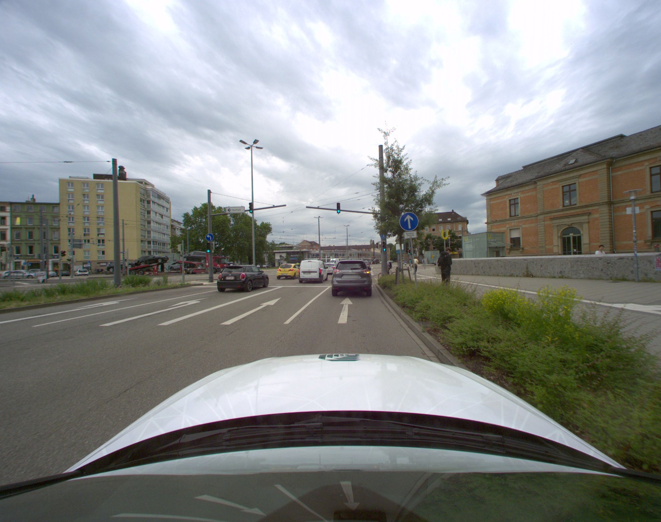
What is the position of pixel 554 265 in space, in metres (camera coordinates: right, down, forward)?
(13.41, 0.26, 14.62)

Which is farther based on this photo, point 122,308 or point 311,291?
point 311,291

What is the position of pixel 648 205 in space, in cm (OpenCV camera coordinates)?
(2974, -509, 2261)

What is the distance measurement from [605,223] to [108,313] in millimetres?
39049

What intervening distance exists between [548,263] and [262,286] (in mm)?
17476

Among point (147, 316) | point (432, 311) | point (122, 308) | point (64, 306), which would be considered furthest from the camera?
point (64, 306)

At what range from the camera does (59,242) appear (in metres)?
60.4

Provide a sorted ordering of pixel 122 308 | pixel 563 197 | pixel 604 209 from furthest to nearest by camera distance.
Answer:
pixel 563 197 → pixel 604 209 → pixel 122 308

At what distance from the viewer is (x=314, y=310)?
801 cm

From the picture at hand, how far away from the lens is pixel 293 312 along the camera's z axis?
7.65 m

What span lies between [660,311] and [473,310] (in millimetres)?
5225

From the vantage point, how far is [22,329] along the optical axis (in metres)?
5.91

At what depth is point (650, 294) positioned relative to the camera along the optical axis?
8049 millimetres

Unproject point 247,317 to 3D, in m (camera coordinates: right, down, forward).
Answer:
(-2.30, 1.56, 7.02)

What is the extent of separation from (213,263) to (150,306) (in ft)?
121

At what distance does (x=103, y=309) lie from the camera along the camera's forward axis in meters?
8.40

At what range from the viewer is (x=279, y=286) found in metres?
16.5

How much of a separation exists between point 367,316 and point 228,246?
79105mm

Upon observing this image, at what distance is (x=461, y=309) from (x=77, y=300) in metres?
13.4

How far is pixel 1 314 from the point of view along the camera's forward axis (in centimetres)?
776

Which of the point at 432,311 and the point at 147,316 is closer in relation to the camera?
the point at 432,311

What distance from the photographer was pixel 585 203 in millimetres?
26149
